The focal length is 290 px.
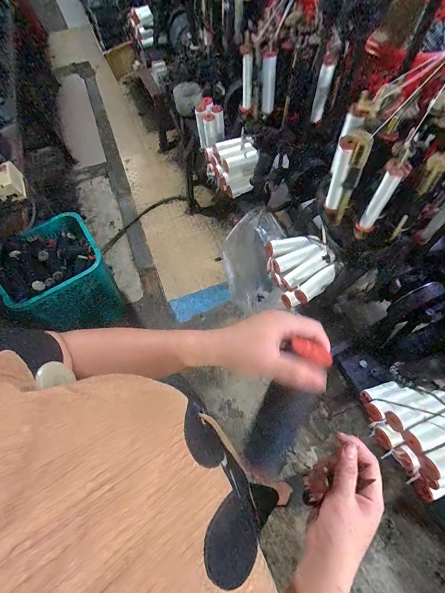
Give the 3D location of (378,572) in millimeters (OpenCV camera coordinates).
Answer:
(546, 969, 1017)

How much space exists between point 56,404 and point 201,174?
1.624 m

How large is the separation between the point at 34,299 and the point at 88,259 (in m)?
0.260

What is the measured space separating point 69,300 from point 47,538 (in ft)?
3.956

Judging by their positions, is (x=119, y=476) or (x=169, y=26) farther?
(x=169, y=26)

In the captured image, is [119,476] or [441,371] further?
[441,371]

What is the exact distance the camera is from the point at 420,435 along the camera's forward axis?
53.7 cm

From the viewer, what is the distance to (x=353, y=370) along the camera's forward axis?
701 mm

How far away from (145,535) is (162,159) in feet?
6.992

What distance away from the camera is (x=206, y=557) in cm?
20.1

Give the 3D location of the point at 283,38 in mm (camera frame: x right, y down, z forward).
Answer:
(149, -632, 709)

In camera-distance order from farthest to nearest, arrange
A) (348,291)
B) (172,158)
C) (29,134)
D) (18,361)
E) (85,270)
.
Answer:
(29,134) → (172,158) → (85,270) → (348,291) → (18,361)

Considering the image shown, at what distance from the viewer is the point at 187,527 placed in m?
0.209

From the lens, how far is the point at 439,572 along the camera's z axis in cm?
96.6

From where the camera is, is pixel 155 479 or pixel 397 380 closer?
pixel 155 479

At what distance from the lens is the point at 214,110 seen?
995 mm

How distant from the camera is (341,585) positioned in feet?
0.888

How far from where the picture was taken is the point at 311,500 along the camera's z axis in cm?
34.0

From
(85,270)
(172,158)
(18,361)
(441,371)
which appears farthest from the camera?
(172,158)

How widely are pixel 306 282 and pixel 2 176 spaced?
1.063m

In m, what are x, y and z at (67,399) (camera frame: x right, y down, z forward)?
(-0.120, 0.080, 0.224)

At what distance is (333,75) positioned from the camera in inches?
28.49

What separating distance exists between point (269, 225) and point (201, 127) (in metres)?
0.448
